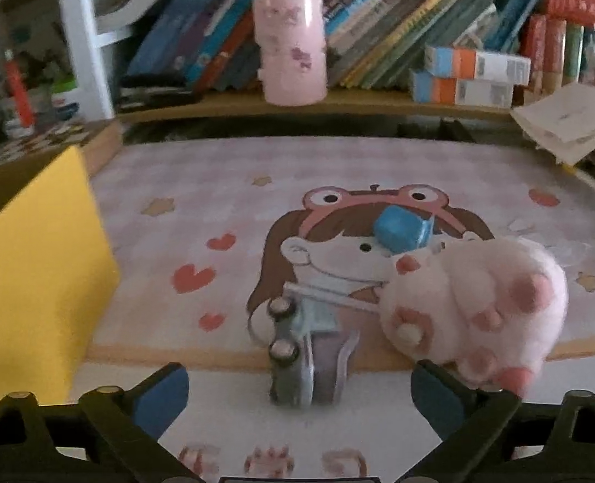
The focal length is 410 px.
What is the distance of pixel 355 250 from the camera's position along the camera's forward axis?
322 millimetres

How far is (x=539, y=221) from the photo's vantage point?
0.35 meters

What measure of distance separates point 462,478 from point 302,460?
147 mm

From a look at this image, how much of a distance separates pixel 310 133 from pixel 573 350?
443 millimetres

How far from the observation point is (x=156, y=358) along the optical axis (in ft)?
0.79

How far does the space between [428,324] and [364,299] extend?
0.08m

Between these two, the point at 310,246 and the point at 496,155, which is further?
the point at 496,155

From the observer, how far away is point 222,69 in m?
0.57

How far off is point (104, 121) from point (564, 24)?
717 millimetres

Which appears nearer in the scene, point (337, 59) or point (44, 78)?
point (337, 59)

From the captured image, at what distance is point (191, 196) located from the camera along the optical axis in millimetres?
410

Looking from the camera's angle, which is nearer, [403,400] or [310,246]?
[403,400]

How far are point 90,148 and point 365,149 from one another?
1.131ft

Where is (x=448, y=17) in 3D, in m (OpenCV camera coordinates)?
(0.210, -0.320, 0.491)

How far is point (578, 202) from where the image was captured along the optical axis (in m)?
0.37

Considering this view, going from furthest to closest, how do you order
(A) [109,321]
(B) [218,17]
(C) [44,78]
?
1. (C) [44,78]
2. (B) [218,17]
3. (A) [109,321]

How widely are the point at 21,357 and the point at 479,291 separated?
0.24 m

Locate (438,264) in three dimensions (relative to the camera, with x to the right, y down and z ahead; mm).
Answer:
(77, 12, 216)

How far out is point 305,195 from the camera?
15.68 inches

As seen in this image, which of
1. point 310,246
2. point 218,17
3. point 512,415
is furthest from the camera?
point 218,17

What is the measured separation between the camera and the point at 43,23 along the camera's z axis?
0.70 meters

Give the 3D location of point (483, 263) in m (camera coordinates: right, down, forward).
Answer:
(0.095, 0.010, 0.195)

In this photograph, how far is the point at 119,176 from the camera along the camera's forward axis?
468 millimetres
